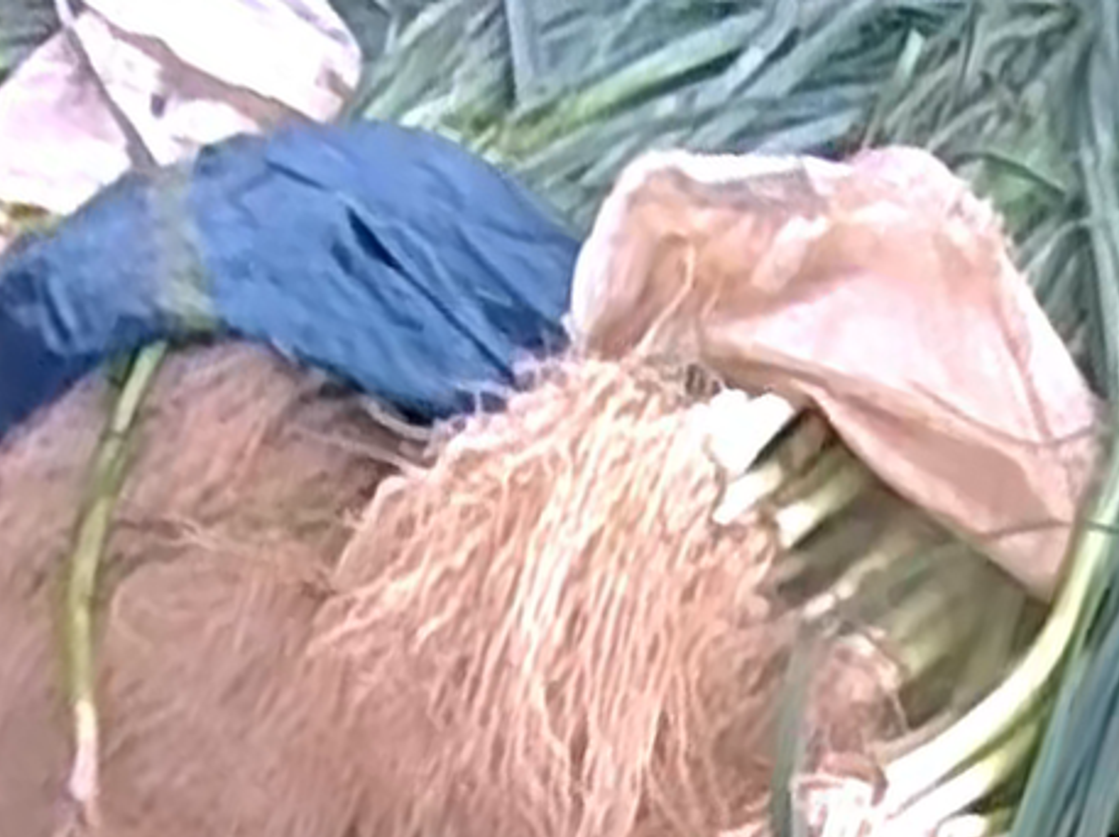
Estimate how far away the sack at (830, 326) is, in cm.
69.8
